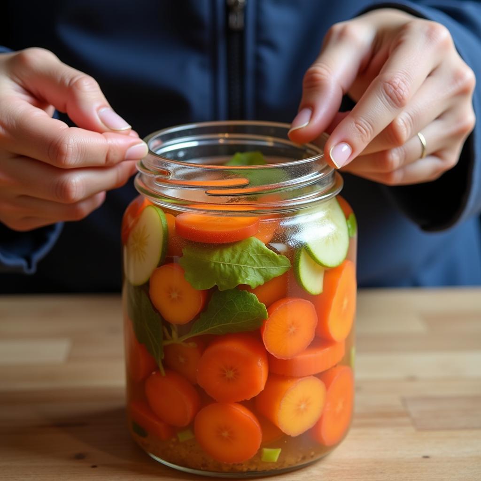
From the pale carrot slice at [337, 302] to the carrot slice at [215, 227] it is 6.7 cm.
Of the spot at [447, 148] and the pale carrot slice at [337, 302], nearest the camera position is the pale carrot slice at [337, 302].
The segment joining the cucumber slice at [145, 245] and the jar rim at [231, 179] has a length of 4.9 cm.
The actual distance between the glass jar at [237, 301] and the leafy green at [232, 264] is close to 1.6 cm.
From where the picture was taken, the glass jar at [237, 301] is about 41.6 cm away.
